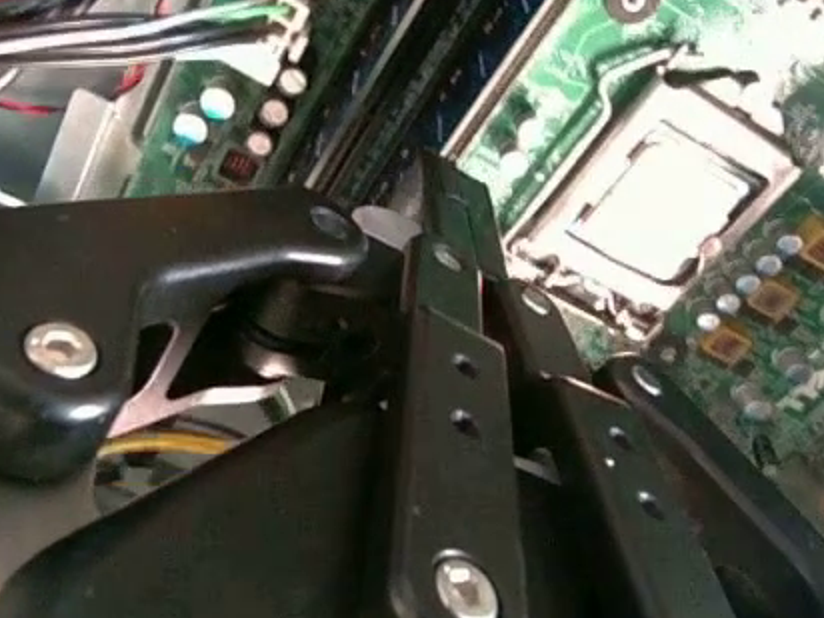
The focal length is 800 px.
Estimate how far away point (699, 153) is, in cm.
18.8
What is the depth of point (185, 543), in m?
0.066
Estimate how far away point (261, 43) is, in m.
0.155
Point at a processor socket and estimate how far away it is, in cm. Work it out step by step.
Position in the image: (657, 193)
Endpoints: (561, 289), (738, 112)
Size in the image = sqrt((738 - 561)**2 + (289 - 112)**2) = 250 px
Physical size ~ 6.2 cm
Depth = focal length * physical size / size in the image = 800 * 6.2 / 250 = 19.8 cm
